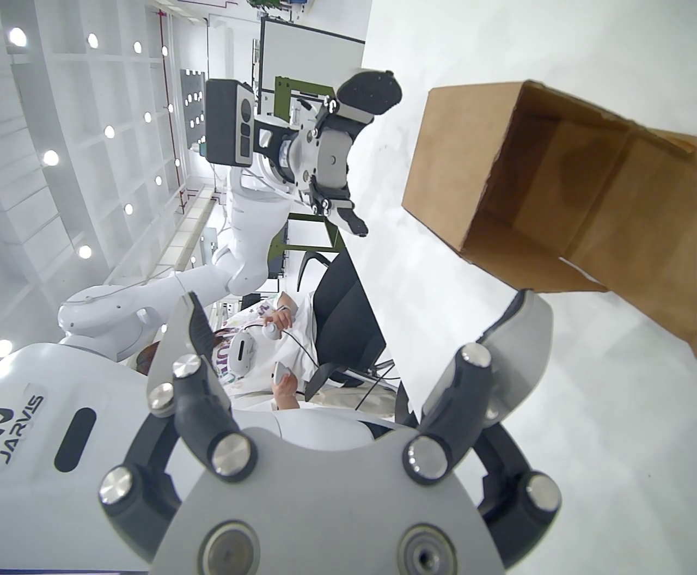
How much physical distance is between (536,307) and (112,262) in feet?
21.086

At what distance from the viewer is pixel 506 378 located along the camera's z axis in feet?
0.235

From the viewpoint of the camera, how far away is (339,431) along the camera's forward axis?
0.444m

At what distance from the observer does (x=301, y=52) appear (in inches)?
49.84

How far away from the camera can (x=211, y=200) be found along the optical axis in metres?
6.287

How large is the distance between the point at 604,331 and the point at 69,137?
5.967 meters

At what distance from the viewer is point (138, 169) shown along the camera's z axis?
201.37 inches

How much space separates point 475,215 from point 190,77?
762.8 cm

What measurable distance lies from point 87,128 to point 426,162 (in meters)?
6.083

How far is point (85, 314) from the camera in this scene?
410 millimetres

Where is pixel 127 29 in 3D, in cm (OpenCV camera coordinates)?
(-396.6, -444.3, 416.4)

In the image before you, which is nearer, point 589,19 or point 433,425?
point 433,425

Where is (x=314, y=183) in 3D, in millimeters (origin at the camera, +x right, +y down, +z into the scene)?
(-30, -92, 266)

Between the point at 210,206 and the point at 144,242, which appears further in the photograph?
the point at 210,206

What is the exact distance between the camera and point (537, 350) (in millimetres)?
73

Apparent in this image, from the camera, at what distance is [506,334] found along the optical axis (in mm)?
77

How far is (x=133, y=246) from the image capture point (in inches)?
201.01

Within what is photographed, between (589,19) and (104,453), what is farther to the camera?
(104,453)

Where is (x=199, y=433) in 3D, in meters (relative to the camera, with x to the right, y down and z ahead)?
(-0.036, 0.040, 0.061)

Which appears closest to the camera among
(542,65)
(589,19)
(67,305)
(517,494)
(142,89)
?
(517,494)

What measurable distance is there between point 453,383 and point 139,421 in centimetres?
40.7

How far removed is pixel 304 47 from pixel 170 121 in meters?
6.422

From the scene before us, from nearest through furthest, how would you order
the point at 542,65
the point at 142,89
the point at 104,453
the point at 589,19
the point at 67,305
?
the point at 589,19 < the point at 542,65 < the point at 104,453 < the point at 67,305 < the point at 142,89
